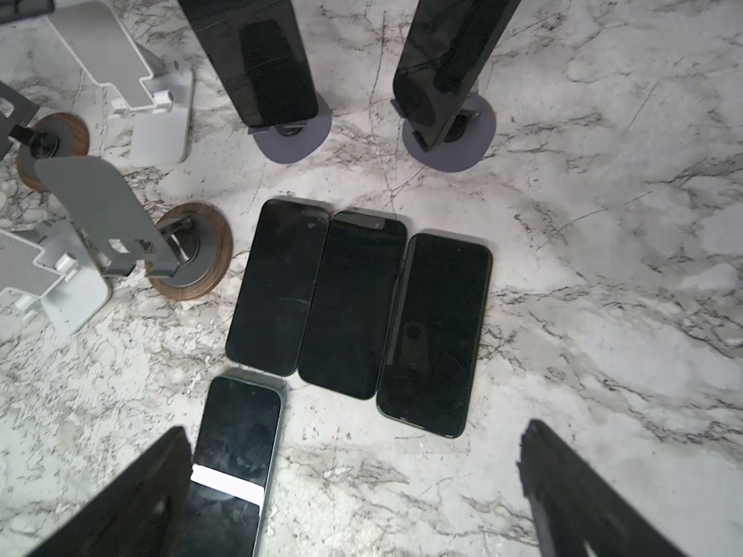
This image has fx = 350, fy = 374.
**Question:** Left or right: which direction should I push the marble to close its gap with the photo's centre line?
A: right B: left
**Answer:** B: left

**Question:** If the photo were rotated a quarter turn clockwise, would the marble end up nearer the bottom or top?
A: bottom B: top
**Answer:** A: bottom

